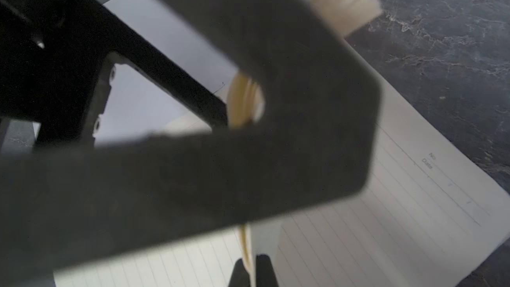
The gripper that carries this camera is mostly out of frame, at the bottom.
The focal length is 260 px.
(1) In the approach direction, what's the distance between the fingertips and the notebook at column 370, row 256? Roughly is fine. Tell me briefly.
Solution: 5 centimeters forward.
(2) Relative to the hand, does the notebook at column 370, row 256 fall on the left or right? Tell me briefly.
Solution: Right, that's it.
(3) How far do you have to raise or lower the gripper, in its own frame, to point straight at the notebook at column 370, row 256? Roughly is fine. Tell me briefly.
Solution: Go 4 centimeters down.
